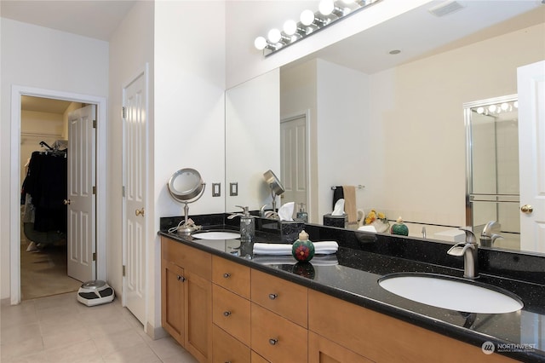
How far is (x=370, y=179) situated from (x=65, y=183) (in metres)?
4.59

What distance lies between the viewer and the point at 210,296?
179 cm

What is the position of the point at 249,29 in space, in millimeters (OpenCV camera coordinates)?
(-176, -1189, 2541)

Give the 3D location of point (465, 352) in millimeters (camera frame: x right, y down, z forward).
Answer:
(442, 391, 745)

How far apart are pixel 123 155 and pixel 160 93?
94cm

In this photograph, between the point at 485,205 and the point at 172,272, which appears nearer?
the point at 485,205

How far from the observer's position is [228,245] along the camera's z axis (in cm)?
187

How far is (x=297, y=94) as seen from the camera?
82.9 inches

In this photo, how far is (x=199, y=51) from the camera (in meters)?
2.66

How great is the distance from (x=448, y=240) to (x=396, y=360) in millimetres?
647

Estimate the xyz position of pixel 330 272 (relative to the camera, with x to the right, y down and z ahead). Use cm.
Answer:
(23, 35, 126)

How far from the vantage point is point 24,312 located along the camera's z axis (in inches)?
115

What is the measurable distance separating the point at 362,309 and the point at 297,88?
1.51 meters

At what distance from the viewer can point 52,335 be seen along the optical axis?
2490 millimetres

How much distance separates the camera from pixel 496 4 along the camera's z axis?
1.23 m

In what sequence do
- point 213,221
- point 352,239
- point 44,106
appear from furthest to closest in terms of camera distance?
1. point 44,106
2. point 213,221
3. point 352,239

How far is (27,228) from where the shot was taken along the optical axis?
4.73 meters

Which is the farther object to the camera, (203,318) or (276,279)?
(203,318)

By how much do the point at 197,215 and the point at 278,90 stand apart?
3.83 feet

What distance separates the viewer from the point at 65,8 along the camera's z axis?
2912 millimetres

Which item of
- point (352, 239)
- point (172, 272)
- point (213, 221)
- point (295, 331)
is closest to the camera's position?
point (295, 331)

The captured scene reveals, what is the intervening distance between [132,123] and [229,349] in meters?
2.07

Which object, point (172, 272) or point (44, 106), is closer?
point (172, 272)
